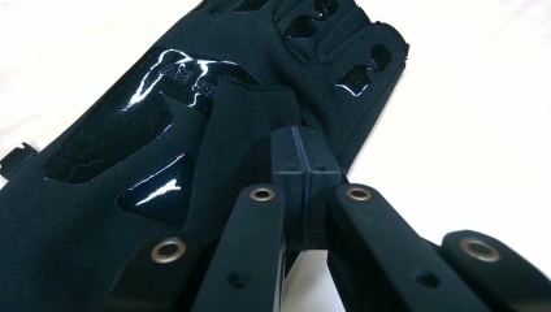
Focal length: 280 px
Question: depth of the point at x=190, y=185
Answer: 0.101 meters

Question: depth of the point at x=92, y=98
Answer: 0.123 meters

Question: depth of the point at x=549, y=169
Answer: 0.123 meters

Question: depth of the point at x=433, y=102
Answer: 0.134 meters

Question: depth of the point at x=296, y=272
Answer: 0.097 meters

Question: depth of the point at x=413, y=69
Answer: 0.140 meters

